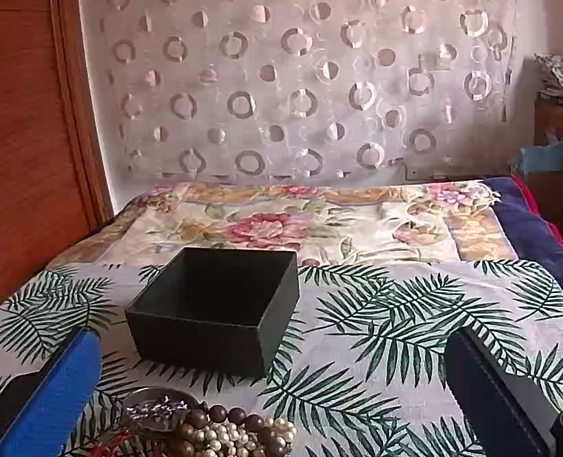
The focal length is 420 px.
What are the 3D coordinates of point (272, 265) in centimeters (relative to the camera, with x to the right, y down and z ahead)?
(-0.9, 3.8, 43.2)

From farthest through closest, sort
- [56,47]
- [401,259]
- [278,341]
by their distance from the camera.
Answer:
[56,47], [401,259], [278,341]

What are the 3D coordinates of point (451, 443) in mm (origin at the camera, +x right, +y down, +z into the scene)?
(120, 152, 253)

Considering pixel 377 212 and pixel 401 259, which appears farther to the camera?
pixel 377 212

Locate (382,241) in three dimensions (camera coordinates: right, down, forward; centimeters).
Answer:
(28.4, 3.8, 116.5)

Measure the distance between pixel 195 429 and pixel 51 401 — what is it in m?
0.205

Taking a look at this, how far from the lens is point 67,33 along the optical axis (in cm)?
125.6

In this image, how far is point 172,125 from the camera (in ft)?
7.470

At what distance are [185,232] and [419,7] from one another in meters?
1.583

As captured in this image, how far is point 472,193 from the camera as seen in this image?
4.534 feet

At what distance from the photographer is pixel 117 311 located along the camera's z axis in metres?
0.454

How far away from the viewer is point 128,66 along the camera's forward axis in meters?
2.161

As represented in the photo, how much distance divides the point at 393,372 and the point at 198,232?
1059 millimetres

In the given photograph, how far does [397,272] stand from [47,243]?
3.780ft

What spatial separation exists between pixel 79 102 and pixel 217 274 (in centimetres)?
124.5

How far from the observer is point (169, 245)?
1239 mm

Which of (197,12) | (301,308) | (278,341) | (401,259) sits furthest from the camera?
(197,12)

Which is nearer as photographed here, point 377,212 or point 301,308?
point 301,308

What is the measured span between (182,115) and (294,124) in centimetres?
62.1

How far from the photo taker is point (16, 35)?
39.60 inches

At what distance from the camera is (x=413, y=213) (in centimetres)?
131.4

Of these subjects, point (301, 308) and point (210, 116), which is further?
point (210, 116)

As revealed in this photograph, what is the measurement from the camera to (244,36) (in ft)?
6.652
